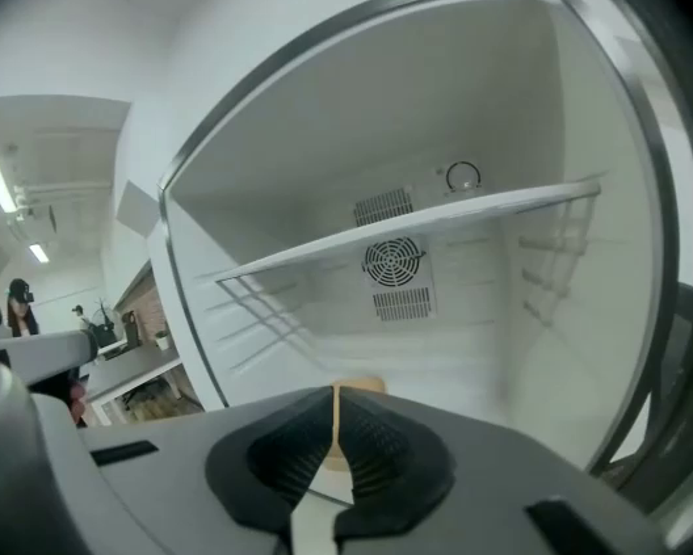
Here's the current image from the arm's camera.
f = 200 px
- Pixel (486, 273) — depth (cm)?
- Around 25.1 cm.
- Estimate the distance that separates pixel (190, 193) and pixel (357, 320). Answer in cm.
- Around 31.6 cm.
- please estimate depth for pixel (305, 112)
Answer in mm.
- I'd say 139 mm.
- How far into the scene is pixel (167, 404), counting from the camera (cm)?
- Looks like 167.4 cm.
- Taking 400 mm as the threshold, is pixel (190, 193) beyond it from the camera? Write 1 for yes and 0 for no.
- 0
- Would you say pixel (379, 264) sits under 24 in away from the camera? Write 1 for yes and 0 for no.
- 1
